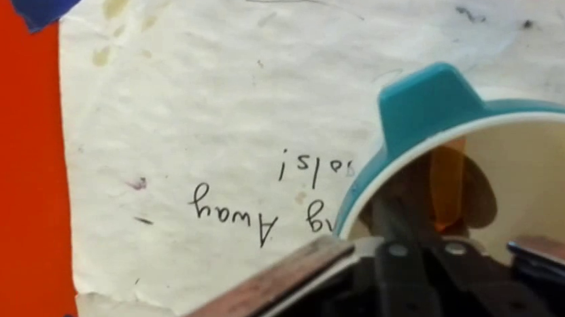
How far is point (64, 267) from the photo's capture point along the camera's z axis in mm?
263

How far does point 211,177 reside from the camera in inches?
9.37

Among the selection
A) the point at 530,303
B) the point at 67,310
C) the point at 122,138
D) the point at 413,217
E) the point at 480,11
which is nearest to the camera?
the point at 530,303

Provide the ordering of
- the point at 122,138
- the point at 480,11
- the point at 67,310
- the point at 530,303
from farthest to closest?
the point at 67,310 > the point at 122,138 > the point at 480,11 > the point at 530,303

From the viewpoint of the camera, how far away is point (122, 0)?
214mm

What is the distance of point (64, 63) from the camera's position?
226 millimetres

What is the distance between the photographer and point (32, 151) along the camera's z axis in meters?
0.242

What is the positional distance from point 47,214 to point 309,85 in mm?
144

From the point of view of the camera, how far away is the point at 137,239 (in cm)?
25.3

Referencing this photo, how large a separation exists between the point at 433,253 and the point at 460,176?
0.089 m

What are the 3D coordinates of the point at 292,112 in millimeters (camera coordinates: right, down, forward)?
(5, -20, 223)

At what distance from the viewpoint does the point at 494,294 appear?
0.098 metres

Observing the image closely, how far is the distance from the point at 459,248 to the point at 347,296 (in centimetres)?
3.3

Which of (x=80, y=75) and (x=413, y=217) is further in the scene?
(x=80, y=75)

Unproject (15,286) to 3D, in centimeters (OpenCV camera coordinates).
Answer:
(-14.0, 6.8, 27.0)

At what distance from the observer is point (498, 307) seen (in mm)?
94

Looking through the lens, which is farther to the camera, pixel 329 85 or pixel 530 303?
pixel 329 85

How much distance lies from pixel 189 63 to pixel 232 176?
55mm

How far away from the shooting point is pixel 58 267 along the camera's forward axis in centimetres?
26.3

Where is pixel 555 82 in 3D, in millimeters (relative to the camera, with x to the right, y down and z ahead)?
(116, -33, 207)

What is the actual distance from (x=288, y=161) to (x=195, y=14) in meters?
0.075

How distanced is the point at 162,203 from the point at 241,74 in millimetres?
75

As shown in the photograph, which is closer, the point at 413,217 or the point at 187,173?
the point at 413,217
